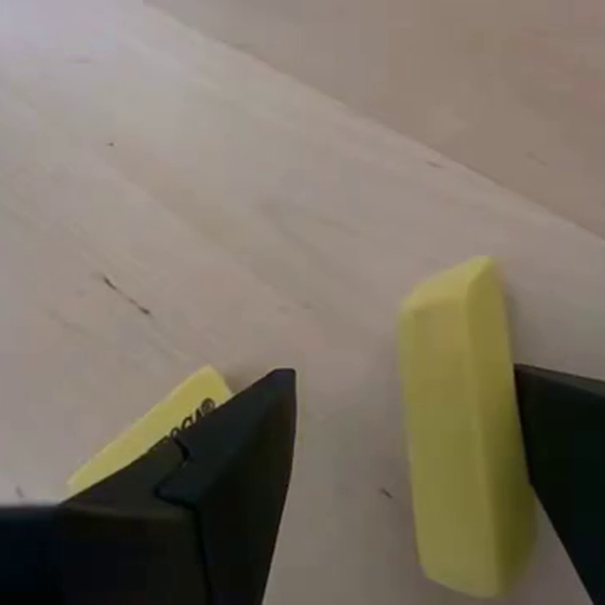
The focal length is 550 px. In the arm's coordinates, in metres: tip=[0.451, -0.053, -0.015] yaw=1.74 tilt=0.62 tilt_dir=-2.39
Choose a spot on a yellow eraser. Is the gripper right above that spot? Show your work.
Yellow eraser: pixel (473, 498)
Spot straight below the gripper: (409, 392)
Error right in the image ≈ 0.014 m
Error up in the image ≈ -0.017 m
Image right, in the arm's axes = (cos(yaw), sin(yaw)) = (cos(1.74), sin(1.74)) = (-0.168, 0.986)
Image up, in the arm's axes = (-sin(yaw), cos(yaw)) = (-0.986, -0.168)
Move = error right · image right + error up · image up = 0.014 · (-0.168, 0.986) + (-0.017) · (-0.986, -0.168) = (0.014, 0.017) m
Target = tip + move = (0.451, -0.053) + (0.014, 0.017) = (0.465, -0.036) m
Length of the move = √(0.014² + 0.017²) = 0.022 m
Lined up (within 0.02 m)? 0.022 ≥ 0.02, so no
